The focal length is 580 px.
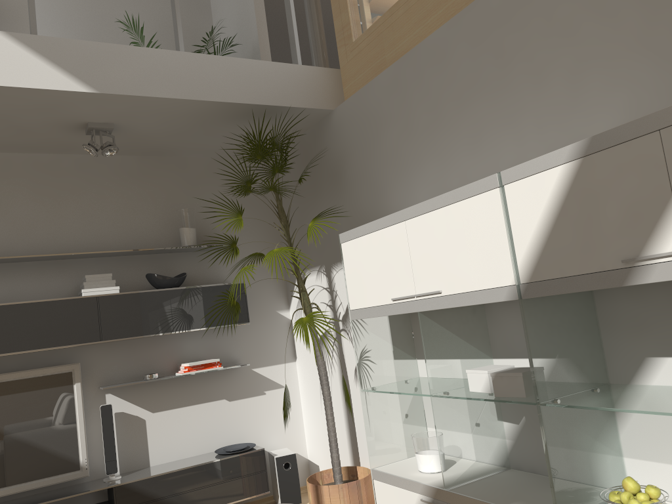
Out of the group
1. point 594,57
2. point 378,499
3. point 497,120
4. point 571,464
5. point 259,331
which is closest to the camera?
point 571,464

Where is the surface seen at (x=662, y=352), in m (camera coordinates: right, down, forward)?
(1.16, 0.36, 2.07)

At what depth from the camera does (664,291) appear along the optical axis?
2.05m

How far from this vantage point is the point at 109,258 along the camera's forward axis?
4137 mm

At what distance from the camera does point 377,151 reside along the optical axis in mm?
3529

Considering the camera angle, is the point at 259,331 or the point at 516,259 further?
the point at 259,331

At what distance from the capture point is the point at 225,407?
4366 millimetres

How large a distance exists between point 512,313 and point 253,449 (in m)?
2.34

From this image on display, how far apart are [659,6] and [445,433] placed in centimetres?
186

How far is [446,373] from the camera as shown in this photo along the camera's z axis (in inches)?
104

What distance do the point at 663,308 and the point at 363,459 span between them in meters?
2.39

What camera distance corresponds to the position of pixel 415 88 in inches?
125

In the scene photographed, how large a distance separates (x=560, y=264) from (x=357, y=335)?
142 centimetres

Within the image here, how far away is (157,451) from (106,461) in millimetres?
378

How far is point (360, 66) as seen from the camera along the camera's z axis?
3816mm

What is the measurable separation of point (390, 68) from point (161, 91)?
1.33m

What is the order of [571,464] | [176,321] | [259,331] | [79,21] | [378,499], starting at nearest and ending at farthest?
[571,464], [378,499], [176,321], [259,331], [79,21]

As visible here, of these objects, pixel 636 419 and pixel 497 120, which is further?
pixel 497 120

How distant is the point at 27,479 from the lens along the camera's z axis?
3602 millimetres

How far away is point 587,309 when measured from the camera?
2264 millimetres

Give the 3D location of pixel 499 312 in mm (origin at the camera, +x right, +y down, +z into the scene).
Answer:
(771, 286, 2740)

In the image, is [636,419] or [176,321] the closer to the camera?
[636,419]

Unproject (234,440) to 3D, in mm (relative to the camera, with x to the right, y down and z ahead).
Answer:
(-759, 1408, 4357)
